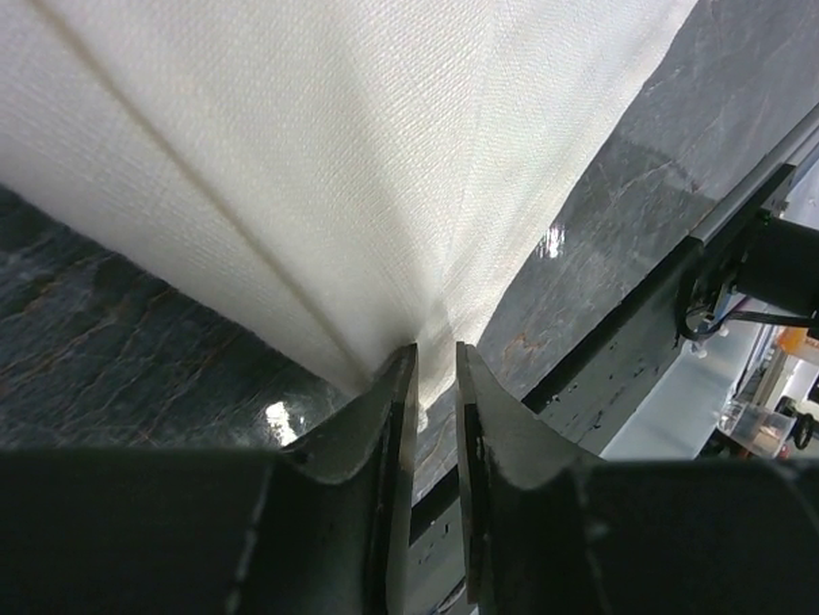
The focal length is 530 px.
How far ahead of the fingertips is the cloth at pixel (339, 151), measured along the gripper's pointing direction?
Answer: 1.4 cm
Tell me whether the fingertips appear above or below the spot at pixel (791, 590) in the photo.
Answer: above
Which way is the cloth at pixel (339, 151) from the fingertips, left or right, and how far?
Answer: 2.0 cm to the left
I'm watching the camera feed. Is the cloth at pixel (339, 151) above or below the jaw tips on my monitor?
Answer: above
